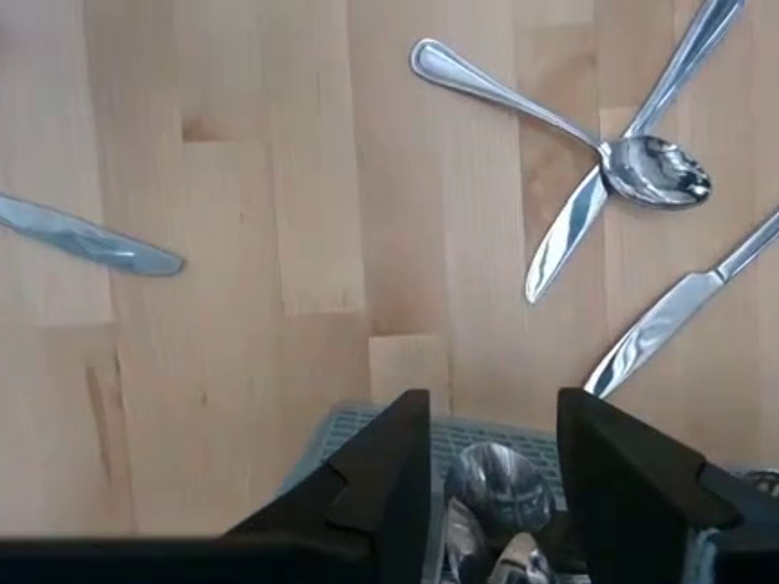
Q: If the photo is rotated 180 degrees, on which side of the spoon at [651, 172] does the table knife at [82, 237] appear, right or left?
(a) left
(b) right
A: (b)
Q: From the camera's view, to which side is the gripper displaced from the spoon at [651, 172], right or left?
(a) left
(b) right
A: (a)
